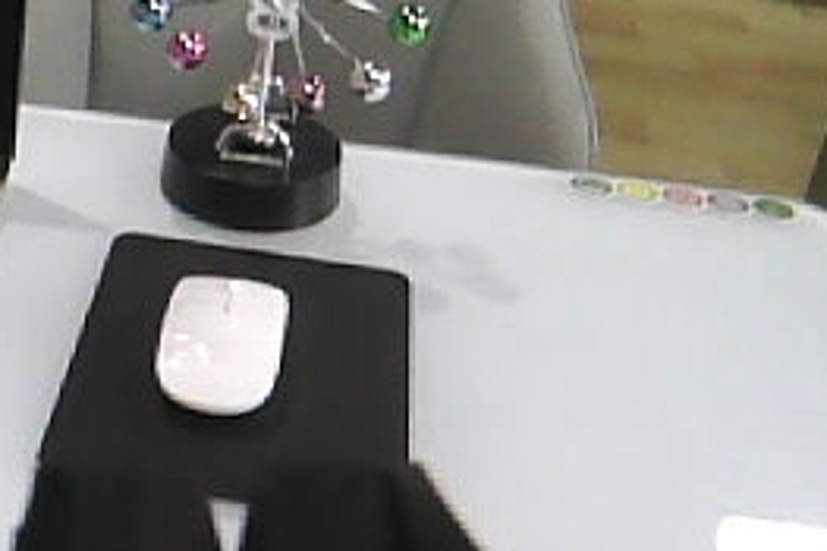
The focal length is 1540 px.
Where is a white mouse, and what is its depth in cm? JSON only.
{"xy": [224, 325], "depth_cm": 74.1}
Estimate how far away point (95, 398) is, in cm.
71.7
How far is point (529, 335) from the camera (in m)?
0.802
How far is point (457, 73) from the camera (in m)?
1.081
